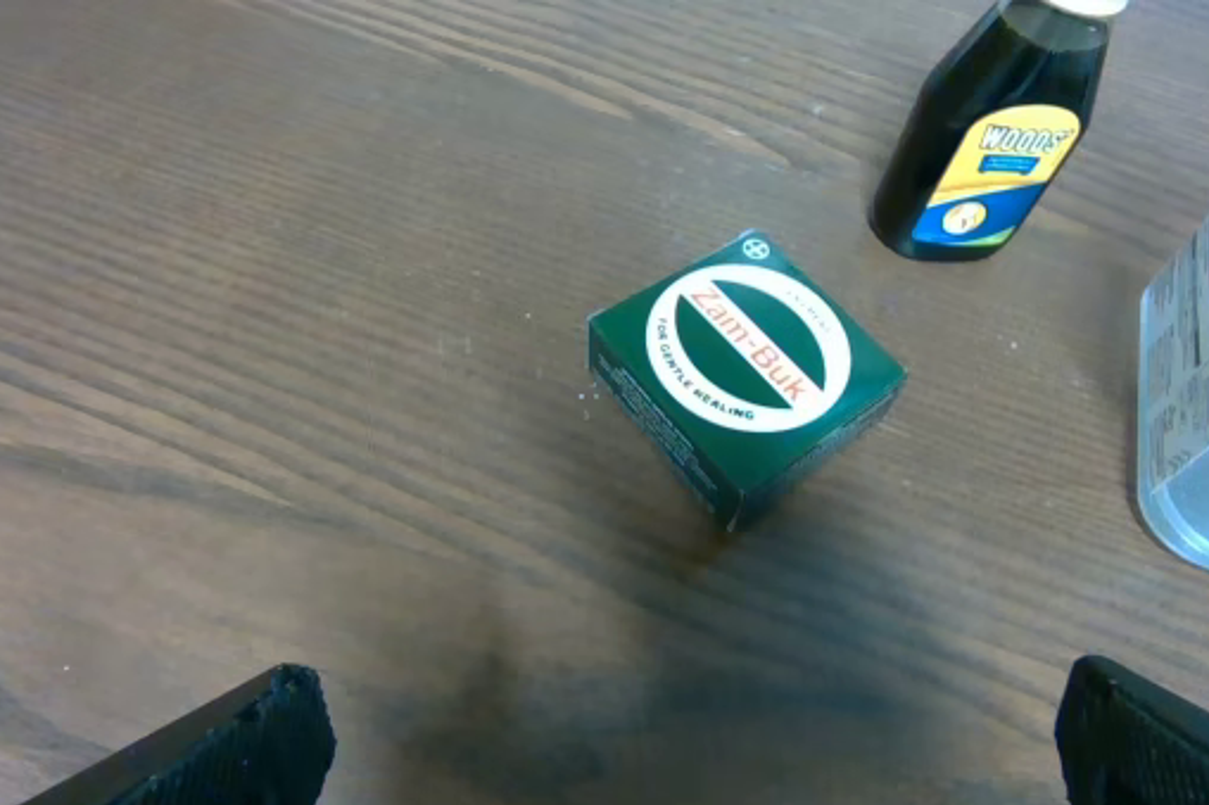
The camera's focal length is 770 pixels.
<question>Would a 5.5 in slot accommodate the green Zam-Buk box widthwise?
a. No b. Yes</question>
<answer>b</answer>
